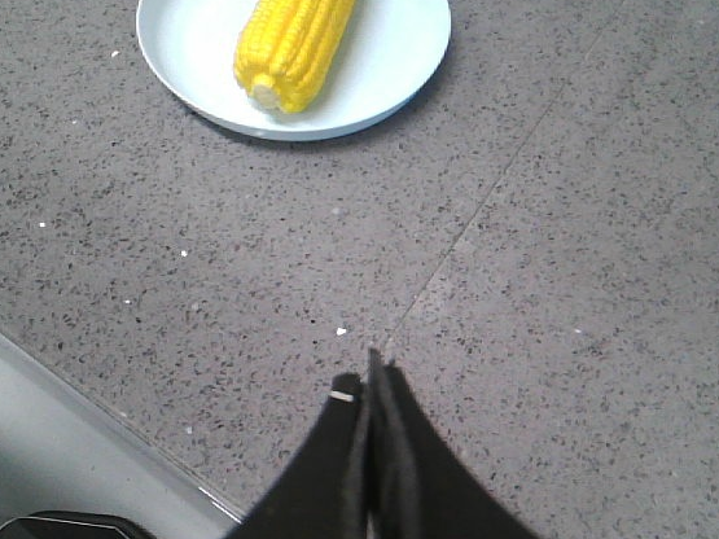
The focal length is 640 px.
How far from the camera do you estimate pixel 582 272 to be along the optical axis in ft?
1.062

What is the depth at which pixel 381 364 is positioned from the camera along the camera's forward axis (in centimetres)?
28.6

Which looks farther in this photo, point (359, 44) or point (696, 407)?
point (359, 44)

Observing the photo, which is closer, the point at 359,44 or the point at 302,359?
the point at 302,359

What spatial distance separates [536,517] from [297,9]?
0.894 feet

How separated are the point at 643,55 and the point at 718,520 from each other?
27.3 centimetres

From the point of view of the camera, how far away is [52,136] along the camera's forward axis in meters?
0.348

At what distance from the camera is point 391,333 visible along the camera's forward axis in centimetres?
30.4

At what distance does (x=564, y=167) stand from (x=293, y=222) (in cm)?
15.4

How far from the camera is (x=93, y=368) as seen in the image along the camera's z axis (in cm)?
28.9

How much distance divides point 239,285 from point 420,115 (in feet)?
0.481

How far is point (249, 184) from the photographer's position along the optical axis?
1.117ft

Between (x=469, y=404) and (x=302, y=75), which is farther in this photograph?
(x=302, y=75)

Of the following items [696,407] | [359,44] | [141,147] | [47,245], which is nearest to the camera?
[696,407]

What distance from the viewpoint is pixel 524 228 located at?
335 mm

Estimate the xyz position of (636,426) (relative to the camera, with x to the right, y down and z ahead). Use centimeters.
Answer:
(12.3, 7.0, 28.8)

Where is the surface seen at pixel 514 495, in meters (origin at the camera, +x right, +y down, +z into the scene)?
(0.065, 0.094, 0.272)

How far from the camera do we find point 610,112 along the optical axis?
14.80 inches

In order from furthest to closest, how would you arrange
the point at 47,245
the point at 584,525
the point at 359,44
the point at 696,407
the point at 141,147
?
the point at 359,44, the point at 141,147, the point at 47,245, the point at 696,407, the point at 584,525

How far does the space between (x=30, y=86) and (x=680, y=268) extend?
1.210 feet

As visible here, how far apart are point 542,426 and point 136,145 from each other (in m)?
0.253

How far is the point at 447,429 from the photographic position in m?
0.284

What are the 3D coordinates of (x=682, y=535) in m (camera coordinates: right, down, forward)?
(0.132, 0.109, 0.268)
